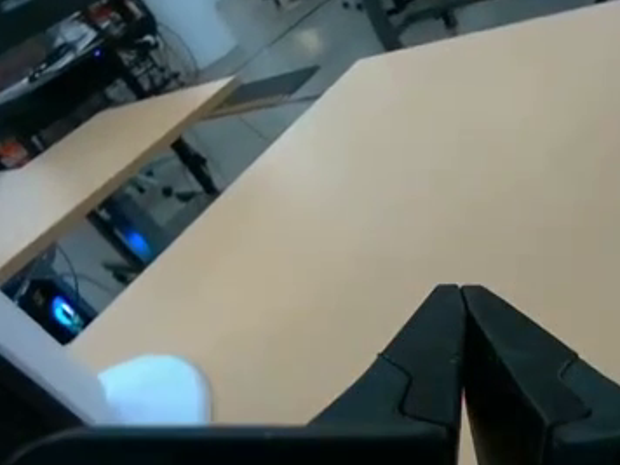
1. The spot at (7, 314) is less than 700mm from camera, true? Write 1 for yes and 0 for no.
1
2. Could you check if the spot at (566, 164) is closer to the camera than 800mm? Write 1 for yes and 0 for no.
1
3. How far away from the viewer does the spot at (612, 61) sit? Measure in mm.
677mm
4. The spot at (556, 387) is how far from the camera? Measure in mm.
62mm
